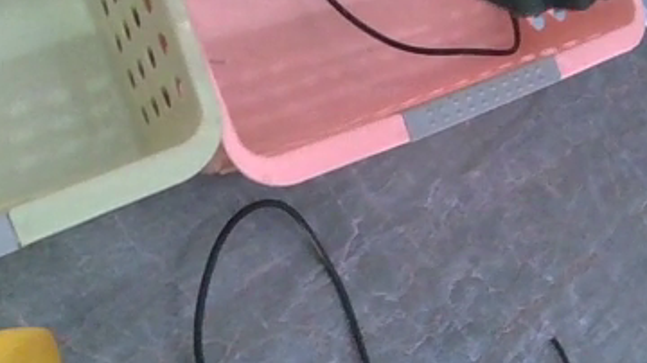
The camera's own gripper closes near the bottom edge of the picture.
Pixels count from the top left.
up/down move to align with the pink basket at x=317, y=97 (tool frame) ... Down by 7 centimeters.
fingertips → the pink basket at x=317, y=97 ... 24 centimeters.
